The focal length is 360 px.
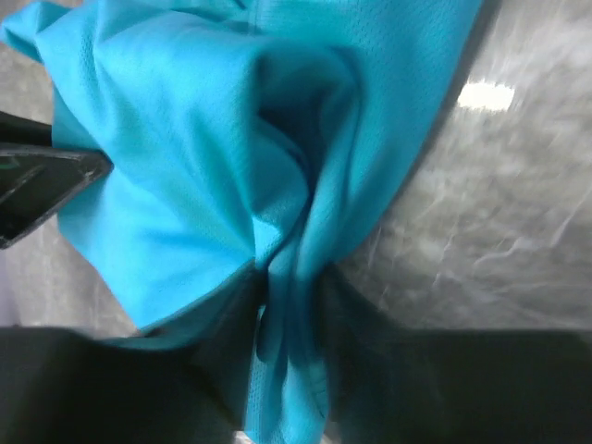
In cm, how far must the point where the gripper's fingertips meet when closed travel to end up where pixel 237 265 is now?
2.4

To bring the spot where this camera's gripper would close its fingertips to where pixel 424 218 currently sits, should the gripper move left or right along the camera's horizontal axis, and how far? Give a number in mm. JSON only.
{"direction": "right", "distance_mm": 44}

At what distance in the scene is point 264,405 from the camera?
127 mm

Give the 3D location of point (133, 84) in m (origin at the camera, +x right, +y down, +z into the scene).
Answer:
(-0.062, -0.049, 0.131)

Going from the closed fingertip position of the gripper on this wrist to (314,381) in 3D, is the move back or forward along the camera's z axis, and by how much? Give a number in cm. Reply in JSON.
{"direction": "back", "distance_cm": 2.3}

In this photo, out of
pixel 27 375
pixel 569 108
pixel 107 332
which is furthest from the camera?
pixel 107 332

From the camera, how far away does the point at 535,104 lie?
90mm

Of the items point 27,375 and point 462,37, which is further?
point 462,37

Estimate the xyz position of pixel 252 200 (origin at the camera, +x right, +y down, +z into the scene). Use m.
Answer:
(-0.016, -0.006, 0.116)

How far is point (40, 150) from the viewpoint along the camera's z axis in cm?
21.0

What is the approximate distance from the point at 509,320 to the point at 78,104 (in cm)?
18.6

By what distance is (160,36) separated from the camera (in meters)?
0.122

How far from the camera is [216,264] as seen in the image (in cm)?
16.3

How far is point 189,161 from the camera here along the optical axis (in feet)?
0.424

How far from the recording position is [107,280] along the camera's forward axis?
0.216 m

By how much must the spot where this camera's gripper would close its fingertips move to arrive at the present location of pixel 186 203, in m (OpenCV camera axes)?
(-0.045, -0.026, 0.006)

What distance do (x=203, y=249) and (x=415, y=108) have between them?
10.9 cm

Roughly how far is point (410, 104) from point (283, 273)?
0.065m

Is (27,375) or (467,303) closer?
(27,375)

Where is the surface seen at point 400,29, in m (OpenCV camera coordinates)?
(0.026, -0.052, 0.098)

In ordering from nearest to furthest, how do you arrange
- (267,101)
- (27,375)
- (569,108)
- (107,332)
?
(27,375)
(569,108)
(267,101)
(107,332)

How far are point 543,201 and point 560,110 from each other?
23mm

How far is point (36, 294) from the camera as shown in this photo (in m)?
0.517

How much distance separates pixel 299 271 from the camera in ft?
0.391

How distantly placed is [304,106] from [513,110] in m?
0.059

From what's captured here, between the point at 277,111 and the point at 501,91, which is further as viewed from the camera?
the point at 277,111
